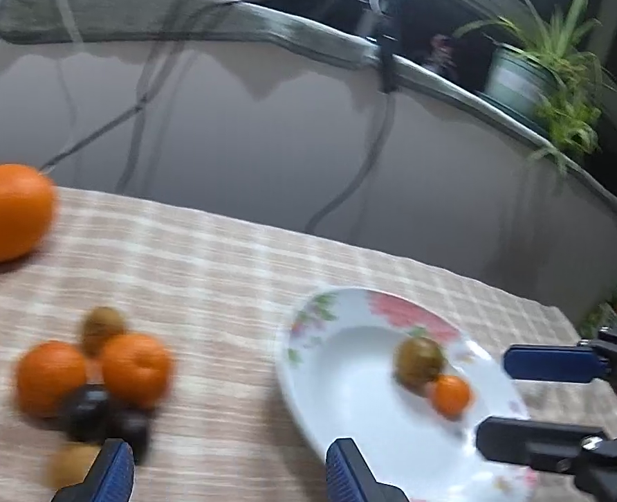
Input: What's the z-distance of the surface at (5,344) from the camera? No need to be exact. Write numbers in words.
Output: seven inches
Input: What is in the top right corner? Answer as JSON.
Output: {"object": "potted plant"}
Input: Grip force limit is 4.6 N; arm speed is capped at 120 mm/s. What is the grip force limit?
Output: The grip force limit is 4.6 N.
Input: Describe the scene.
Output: A table with a checked cloth holds several orange, brown and dark round fruits, along with a white floral plate that has two small fruits on it. Behind the table is a grey wall with hanging cables and a ledge with a potted plant. Parts of the gripper show at the bottom and right edges.
Input: Compare the potted plant near (542,64) with the small tangerine near (452,395): which one is closer to the camera?
Output: the small tangerine
Input: Using depth, how far is the brown fruit near (71,464) from the small tangerine near (452,395)? No need to be exact. Write numbers in words.
Output: nine inches
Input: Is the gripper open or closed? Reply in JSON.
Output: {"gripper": "open"}
